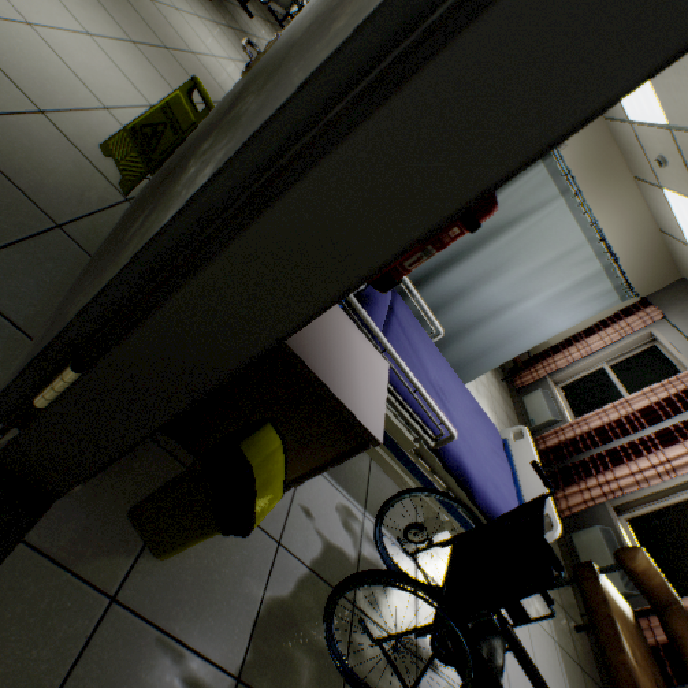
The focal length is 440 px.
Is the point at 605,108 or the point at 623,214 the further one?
the point at 623,214

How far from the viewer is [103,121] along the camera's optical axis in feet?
7.95

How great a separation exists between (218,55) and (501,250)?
3662mm

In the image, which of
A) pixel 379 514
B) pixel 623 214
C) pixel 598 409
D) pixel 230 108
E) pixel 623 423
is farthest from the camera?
pixel 623 214

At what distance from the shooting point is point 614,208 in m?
6.86

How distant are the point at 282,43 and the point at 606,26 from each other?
122 cm

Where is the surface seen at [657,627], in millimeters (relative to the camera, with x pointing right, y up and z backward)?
(2843, -2569, -3869)

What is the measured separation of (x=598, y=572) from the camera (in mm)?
3685

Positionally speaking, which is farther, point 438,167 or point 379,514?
point 379,514

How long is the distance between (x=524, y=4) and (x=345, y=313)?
4.30 feet

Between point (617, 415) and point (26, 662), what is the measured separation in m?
6.54

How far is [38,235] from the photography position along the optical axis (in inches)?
67.1

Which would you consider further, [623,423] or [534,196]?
[623,423]

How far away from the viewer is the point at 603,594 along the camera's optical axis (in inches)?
137

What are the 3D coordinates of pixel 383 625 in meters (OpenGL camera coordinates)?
(0.19, -1.35, -2.06)

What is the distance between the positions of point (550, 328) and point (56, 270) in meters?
3.25

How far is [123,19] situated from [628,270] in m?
7.63

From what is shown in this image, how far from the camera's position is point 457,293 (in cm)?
344

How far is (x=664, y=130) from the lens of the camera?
481 centimetres

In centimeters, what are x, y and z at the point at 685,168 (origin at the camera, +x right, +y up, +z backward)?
(383, 195, -486)

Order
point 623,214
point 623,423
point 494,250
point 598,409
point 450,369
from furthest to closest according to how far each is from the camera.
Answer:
point 623,214, point 598,409, point 623,423, point 494,250, point 450,369

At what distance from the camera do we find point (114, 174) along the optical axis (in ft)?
7.40

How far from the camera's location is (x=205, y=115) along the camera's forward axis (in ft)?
6.91
